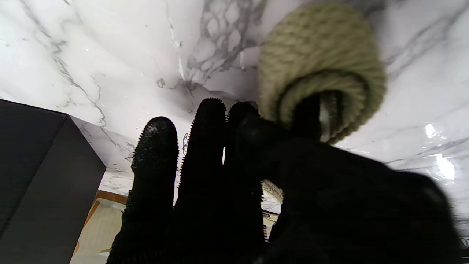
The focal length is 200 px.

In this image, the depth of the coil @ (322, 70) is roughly 8.1 cm.
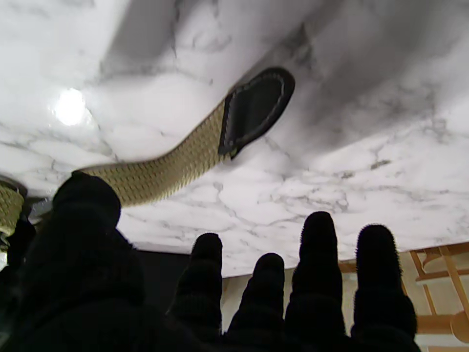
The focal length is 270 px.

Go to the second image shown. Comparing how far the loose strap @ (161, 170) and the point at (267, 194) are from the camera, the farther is the point at (267, 194).
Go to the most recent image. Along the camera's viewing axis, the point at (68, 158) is 19.0 cm out.
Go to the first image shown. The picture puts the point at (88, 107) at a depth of 14.6 cm.
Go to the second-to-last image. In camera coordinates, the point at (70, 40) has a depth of 9.5 cm.
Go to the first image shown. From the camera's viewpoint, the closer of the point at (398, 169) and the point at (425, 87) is the point at (425, 87).
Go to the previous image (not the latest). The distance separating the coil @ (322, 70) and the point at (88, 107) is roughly 15.5 cm.
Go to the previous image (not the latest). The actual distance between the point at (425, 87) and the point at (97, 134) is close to 24.0 cm.
